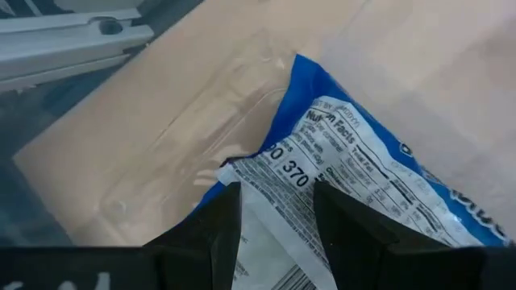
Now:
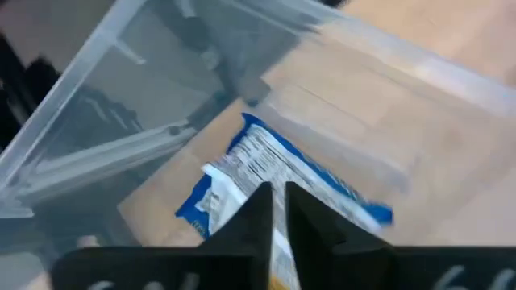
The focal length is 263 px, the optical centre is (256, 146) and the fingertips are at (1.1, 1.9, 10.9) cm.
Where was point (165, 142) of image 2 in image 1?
[92, 44]
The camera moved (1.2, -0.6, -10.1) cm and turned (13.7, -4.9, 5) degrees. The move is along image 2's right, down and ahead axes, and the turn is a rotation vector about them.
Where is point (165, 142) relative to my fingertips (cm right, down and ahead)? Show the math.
In image 1: (92, 44)
Lens distortion: small
Corrected for the turn = (92, 44) rotated by (-13.7, 4.9, -5) degrees = (125, 126)
Shift in x = 125 − 165 = -40 px
Pixels from centre = 125 − 256 = -131 px
Depth = (focal length × move right − pixels from centre × move ahead) / shift = (263 × 1.2 − (-131) × (-10.1)) / (-40) = (315.6 − 1323.1) / (-40) = -1007.5 / (-40) = 25.2 cm
Right of the camera = (x − centre x) × depth / focal length = (165 − 256) × 25.2 / 263 = -8.7 cm
Down from the camera = (y − centre y) × depth / focal length = (142 − 146) × 25.2 / 263 = -0.4 cm
Offset = (right, down, depth) − fingertips = (-8.7, -0.4, 25.2) − (1.1, 1.9, 10.9) = (-9.8, -2.3, 14.3) cm
If I closed now, would that point be between the fingertips? no
